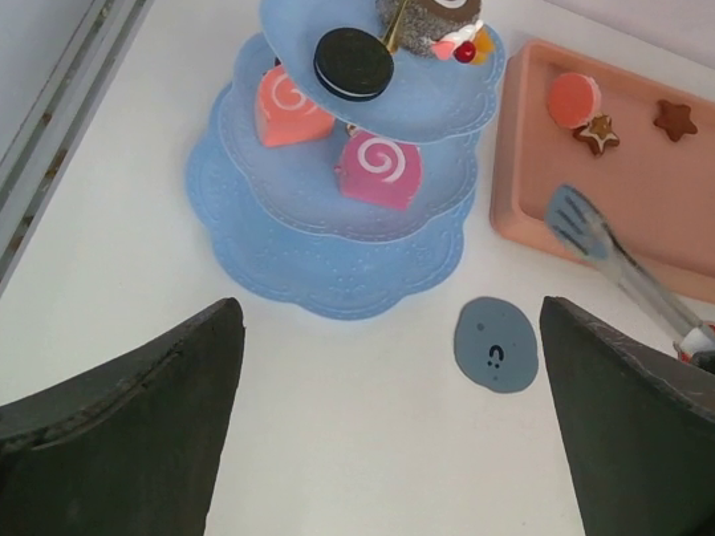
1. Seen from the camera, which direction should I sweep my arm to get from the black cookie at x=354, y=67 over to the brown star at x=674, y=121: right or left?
Right
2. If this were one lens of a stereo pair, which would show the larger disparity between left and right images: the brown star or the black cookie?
The black cookie
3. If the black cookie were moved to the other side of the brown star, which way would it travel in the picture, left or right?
Right
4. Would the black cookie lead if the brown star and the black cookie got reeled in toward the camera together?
Yes
